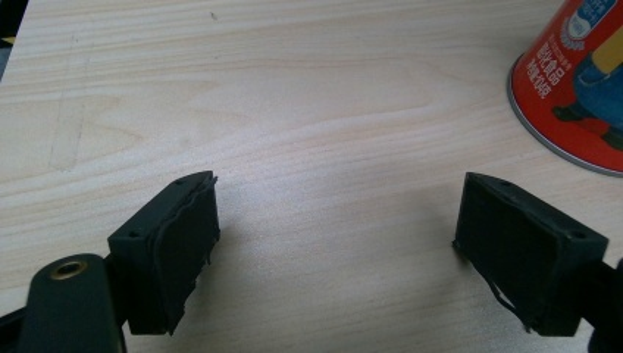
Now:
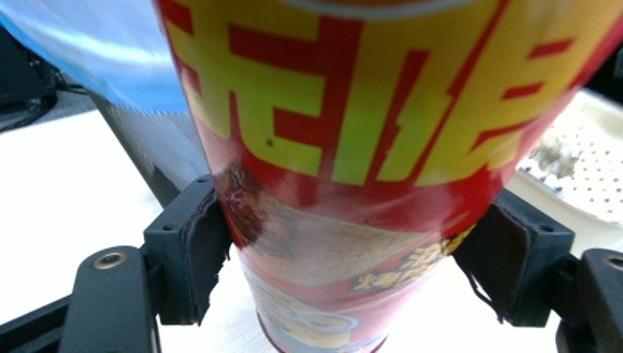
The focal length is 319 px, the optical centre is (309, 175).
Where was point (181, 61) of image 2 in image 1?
out of view
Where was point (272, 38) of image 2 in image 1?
out of view
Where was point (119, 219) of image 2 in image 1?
out of view
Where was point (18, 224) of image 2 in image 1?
out of view
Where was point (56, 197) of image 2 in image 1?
out of view
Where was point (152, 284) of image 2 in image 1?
on the gripper
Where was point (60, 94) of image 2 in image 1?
out of view
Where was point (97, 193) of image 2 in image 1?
out of view
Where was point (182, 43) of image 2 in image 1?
out of view
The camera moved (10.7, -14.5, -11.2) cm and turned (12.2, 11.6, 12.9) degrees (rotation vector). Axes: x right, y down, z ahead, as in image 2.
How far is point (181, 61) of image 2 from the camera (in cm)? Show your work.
In image 1: out of view, so can't triangulate
Depth: about 4.6 cm
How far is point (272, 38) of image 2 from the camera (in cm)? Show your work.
In image 1: out of view, so can't triangulate
Depth: about 3.5 cm
